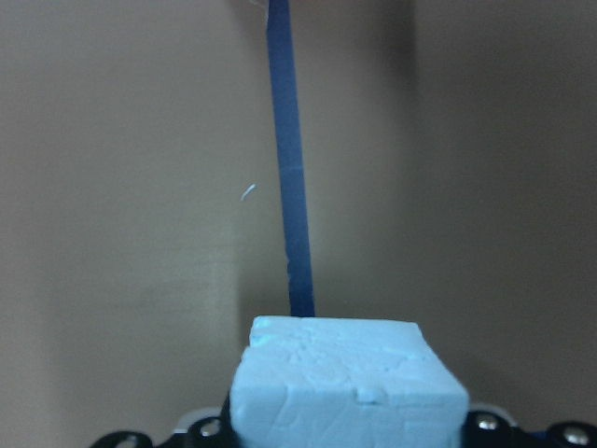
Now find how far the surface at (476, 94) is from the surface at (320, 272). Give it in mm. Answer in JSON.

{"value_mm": 93}

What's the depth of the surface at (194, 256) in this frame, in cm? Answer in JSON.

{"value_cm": 17.7}

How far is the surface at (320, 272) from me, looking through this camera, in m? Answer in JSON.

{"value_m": 0.177}

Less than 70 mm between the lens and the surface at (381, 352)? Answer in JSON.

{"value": false}

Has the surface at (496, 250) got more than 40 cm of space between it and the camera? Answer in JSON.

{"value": false}

